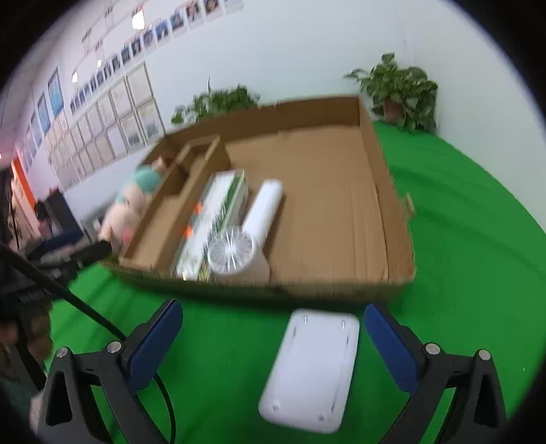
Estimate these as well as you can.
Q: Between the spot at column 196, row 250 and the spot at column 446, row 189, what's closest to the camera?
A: the spot at column 196, row 250
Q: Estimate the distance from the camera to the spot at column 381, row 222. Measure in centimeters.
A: 23.4 centimetres
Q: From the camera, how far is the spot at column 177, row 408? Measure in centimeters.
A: 13.2 centimetres
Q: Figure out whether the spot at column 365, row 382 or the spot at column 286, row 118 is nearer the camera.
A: the spot at column 365, row 382
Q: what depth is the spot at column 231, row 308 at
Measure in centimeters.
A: 22.1 centimetres
